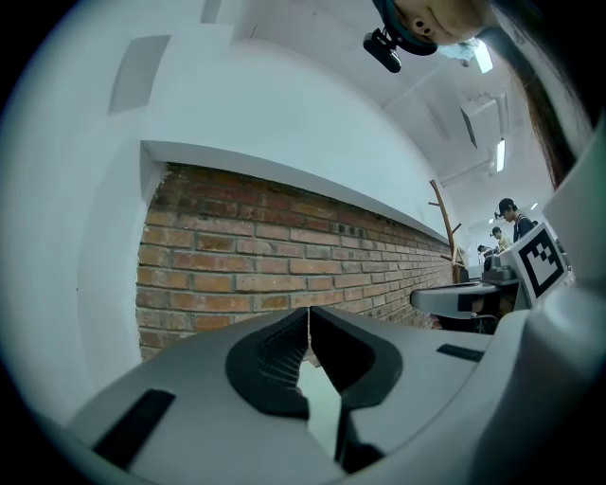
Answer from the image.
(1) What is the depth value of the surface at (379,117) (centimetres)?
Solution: 106 centimetres.
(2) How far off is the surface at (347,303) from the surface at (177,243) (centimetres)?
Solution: 63 centimetres.
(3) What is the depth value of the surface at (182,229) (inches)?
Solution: 14 inches.
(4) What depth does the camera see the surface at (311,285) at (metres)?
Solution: 0.50 metres.
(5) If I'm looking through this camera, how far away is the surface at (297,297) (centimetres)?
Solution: 46 centimetres.
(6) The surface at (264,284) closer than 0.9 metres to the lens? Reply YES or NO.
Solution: YES.
